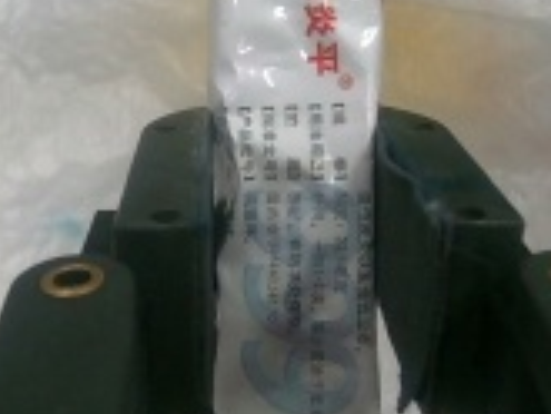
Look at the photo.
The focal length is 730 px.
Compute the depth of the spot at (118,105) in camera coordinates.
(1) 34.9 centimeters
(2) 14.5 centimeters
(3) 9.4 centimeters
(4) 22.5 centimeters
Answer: 4
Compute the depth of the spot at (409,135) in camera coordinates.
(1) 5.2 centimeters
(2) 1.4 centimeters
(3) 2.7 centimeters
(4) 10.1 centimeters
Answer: 4
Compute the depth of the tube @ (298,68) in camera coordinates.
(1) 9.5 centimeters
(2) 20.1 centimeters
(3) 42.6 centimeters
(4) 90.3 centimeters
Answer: 1
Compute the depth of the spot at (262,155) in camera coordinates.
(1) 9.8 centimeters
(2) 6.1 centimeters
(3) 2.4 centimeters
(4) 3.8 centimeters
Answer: 1
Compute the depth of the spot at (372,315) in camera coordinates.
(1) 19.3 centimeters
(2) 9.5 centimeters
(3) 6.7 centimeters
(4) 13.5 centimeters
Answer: 2
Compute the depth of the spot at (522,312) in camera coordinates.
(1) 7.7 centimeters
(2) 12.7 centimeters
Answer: 1
